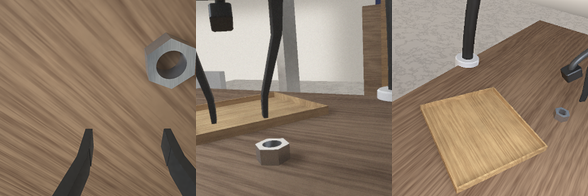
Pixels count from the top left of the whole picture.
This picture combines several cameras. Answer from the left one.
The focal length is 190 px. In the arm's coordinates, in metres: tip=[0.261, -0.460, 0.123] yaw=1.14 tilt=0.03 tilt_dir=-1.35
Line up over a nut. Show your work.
Nut: pixel (176, 71)
Going straight down, the gripper lands at: (125, 91)
Error right in the picture: about 0.044 m
Error up in the picture: about 0.027 m
Picture right, in the arm's axes = (cos(yaw), sin(yaw)) = (cos(1.14), sin(1.14)) = (0.418, 0.909)
Picture up, in the arm's axes = (-sin(yaw), cos(yaw)) = (-0.909, 0.418)
Move = error right * picture right + error up * picture up = 0.044 * (0.418, 0.909) + 0.027 * (-0.909, 0.418) = (-0.006, 0.051) m
Goal = tip + move = (0.261, -0.460) + (-0.006, 0.051) = (0.255, -0.409) m
Length of the move = sqrt((-0.006)^2 + 0.051^2) = 0.051 m
Already lined up (within 0.02 m)? 0.051 >= 0.02, so no
